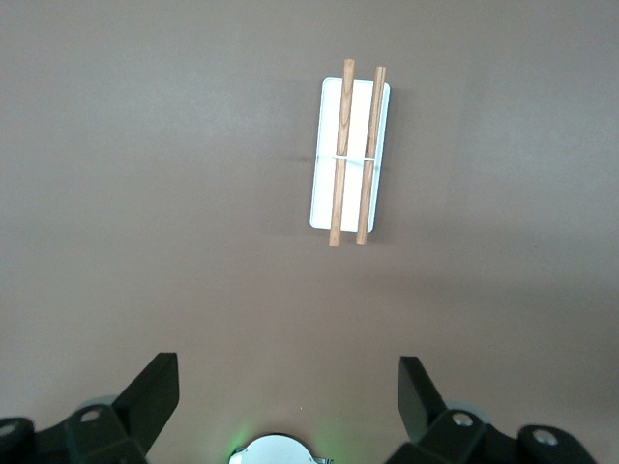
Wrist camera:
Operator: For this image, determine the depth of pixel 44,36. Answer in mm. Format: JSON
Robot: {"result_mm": 599}
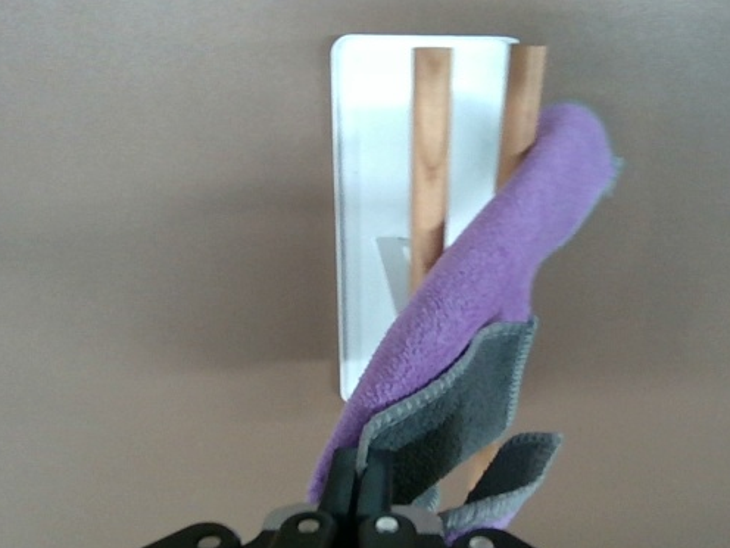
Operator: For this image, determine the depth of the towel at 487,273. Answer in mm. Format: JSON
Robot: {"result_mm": 196}
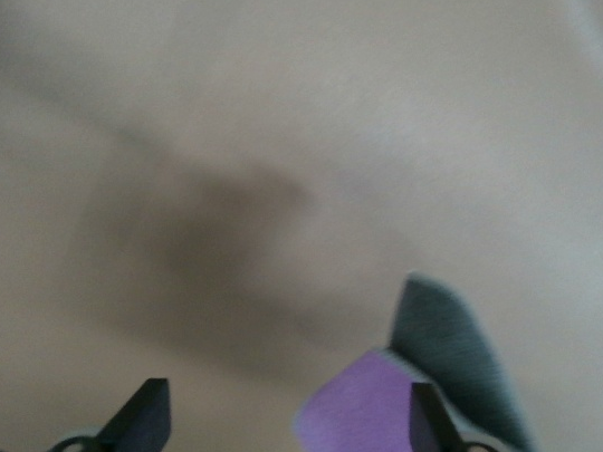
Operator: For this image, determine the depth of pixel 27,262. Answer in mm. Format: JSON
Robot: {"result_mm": 329}
